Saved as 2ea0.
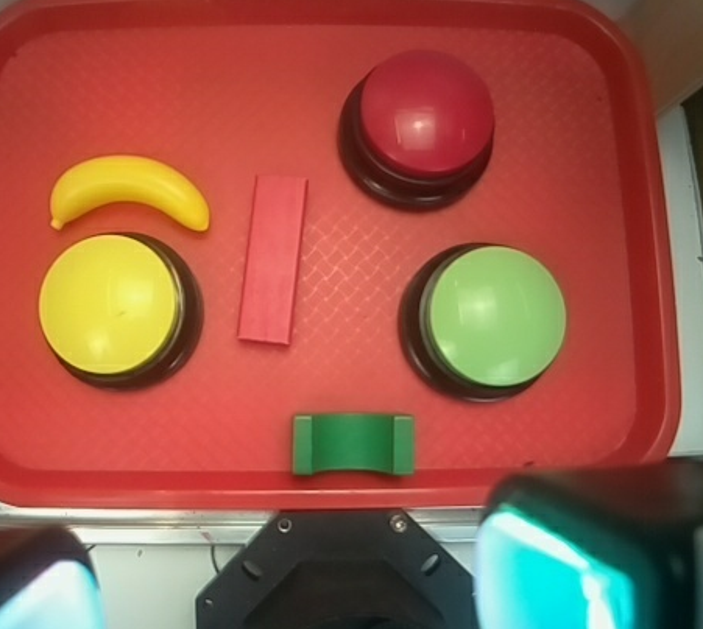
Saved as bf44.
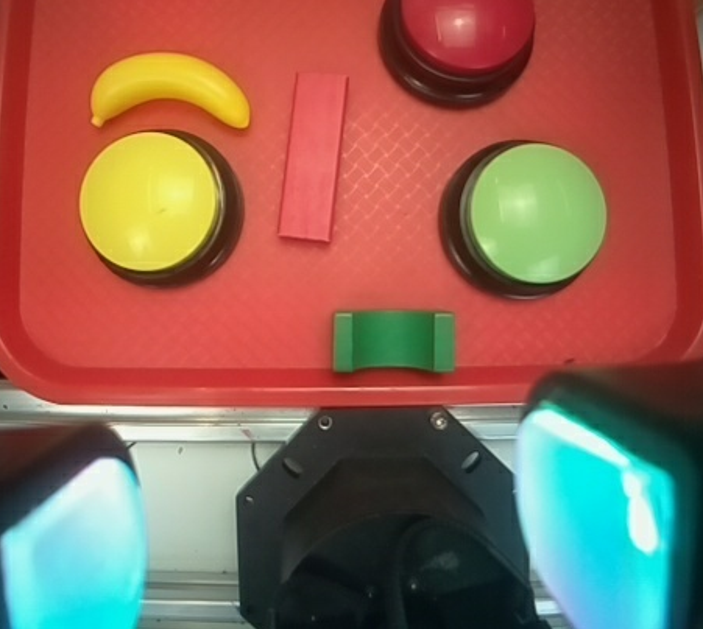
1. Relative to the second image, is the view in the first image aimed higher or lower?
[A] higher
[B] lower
[A] higher
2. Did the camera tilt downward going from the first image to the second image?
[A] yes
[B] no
[A] yes
